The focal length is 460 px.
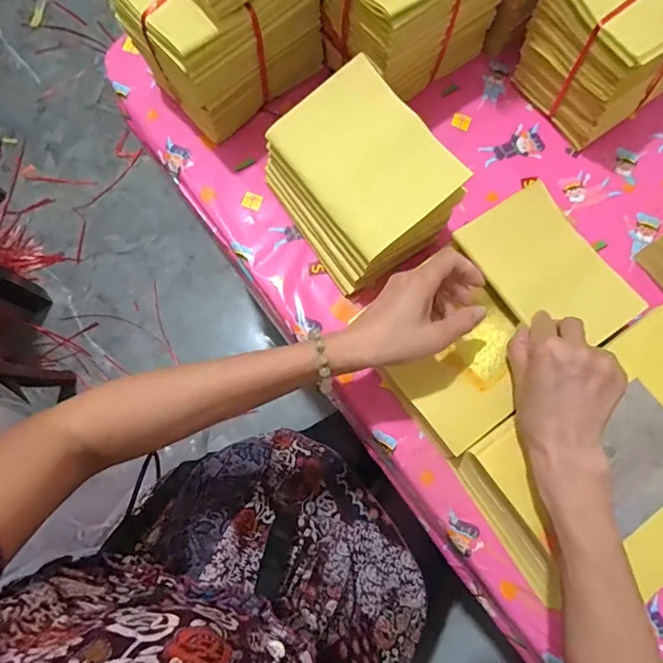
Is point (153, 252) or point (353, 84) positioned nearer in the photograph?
point (353, 84)

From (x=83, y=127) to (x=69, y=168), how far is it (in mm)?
130

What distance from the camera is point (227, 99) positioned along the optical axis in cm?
46.5

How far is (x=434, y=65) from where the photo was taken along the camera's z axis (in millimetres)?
502

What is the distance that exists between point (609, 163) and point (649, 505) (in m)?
0.371

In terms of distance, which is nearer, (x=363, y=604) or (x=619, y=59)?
(x=619, y=59)

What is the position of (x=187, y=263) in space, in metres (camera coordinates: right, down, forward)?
(-0.404, -0.190, 1.282)

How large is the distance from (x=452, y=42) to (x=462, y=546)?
519mm

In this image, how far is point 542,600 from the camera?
0.406 metres

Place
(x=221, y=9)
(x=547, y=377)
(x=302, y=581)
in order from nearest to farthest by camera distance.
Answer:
(x=547, y=377) → (x=221, y=9) → (x=302, y=581)

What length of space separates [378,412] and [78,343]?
1.049 meters

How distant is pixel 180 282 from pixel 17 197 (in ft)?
1.765

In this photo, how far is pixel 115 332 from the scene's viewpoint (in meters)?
1.224

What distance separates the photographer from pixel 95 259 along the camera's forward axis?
127.6 centimetres

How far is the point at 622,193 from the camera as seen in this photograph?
517mm

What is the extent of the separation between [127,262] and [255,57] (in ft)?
3.138

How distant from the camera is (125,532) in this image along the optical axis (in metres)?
0.476

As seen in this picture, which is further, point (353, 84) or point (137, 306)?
point (137, 306)

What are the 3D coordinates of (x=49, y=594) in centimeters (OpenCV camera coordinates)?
(-16.0, 15.0, 26.0)

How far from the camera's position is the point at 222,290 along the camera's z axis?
1276 millimetres

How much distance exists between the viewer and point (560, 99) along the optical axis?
501 mm

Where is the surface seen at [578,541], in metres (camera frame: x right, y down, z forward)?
(0.170, 0.145, 0.315)

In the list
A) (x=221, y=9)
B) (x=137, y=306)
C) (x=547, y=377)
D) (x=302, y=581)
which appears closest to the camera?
(x=547, y=377)
